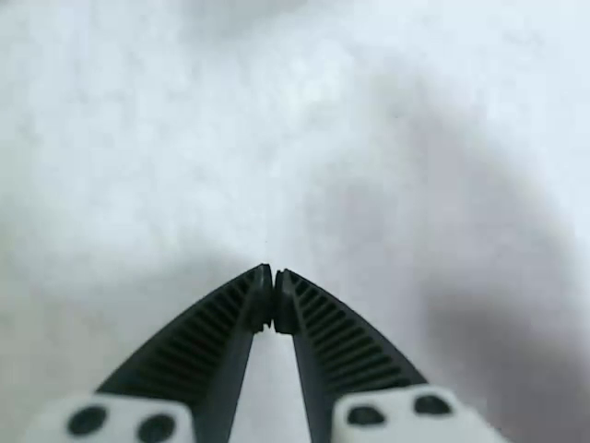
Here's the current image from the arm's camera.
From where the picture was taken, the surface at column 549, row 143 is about 157 mm away.
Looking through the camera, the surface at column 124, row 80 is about 131 mm away.
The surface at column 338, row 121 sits 143 mm from the camera.
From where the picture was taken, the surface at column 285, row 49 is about 140 mm away.
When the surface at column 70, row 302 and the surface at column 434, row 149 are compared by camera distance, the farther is the surface at column 434, row 149.
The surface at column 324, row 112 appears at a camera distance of 142 mm.
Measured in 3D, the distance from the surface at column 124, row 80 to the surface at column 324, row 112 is 65 mm.
